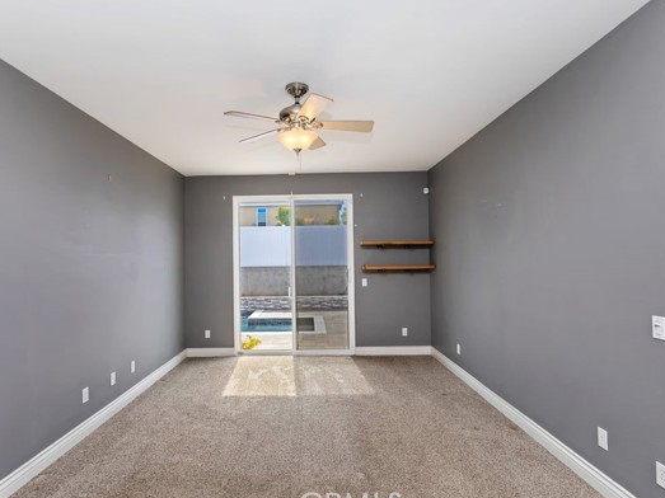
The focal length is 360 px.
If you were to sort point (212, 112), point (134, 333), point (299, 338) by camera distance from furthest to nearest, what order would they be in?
point (299, 338) → point (134, 333) → point (212, 112)

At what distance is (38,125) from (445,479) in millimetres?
3644

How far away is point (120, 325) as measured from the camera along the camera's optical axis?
3.40m

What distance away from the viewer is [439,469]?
8.22 ft

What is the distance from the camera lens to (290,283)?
5.41 metres

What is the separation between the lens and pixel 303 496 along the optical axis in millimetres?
2173

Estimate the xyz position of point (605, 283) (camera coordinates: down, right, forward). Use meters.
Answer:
(0.21, 1.59, 2.27)

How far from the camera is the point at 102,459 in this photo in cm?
249

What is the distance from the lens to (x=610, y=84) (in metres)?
2.20

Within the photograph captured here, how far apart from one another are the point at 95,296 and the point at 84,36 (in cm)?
207

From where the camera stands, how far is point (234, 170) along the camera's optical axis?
5.01 m

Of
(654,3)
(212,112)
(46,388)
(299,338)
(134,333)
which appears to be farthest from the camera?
(299,338)

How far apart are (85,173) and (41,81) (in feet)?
2.46

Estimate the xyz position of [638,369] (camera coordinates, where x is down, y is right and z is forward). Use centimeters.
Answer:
(64, 161, 206)

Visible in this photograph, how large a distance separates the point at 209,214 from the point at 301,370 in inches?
103

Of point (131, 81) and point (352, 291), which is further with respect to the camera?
point (352, 291)

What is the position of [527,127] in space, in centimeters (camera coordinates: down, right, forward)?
(-95, 151, 299)

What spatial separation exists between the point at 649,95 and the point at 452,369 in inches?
137

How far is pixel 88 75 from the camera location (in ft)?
7.63

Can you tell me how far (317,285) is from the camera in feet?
17.8

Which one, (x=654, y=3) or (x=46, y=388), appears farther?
(x=46, y=388)

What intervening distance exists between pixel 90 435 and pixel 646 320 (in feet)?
12.7

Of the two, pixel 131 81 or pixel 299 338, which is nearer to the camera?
pixel 131 81
